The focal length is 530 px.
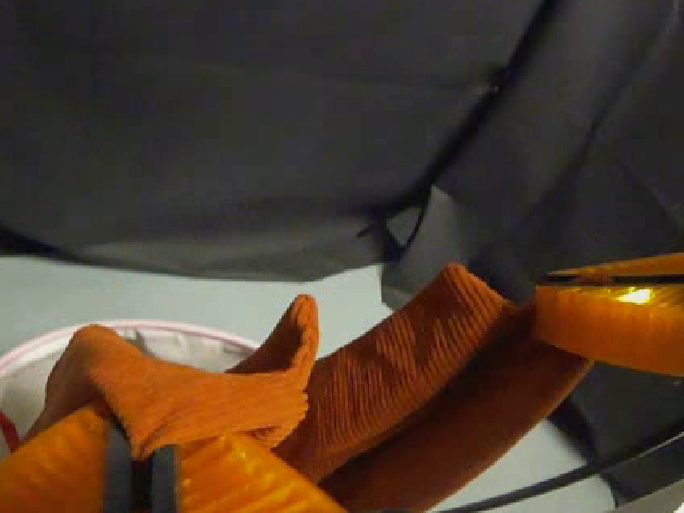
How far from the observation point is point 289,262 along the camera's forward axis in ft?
3.62

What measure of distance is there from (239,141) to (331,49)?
0.22 m

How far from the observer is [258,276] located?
3.514 ft

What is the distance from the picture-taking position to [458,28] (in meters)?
0.80

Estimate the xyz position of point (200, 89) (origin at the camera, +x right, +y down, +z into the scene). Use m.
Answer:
(-0.193, -0.268, 0.674)

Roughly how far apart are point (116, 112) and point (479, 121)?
2.483ft

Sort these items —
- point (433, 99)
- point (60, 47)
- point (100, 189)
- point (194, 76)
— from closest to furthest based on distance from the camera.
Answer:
point (60, 47) → point (194, 76) → point (100, 189) → point (433, 99)

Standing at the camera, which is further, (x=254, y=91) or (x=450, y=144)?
(x=450, y=144)

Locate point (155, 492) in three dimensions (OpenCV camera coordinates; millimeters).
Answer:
(-32, 58, 94)

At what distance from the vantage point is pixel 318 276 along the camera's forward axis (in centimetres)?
114.5

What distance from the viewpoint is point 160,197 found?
84.0 centimetres

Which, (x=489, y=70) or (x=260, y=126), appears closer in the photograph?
(x=260, y=126)

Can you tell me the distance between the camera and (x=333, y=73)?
29.70 inches

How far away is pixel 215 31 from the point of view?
1.968ft

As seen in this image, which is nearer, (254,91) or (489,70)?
(254,91)

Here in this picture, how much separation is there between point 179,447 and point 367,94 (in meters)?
0.80

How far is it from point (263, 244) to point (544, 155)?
0.63 metres

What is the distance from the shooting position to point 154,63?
0.60 m

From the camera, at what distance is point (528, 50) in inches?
37.45

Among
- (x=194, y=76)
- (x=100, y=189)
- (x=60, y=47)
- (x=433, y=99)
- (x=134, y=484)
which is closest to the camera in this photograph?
(x=134, y=484)

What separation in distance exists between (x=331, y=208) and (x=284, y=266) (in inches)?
6.66

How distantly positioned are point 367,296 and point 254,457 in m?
1.08

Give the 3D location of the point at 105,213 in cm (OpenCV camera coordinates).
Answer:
(-40.6, -7.9, 82.0)
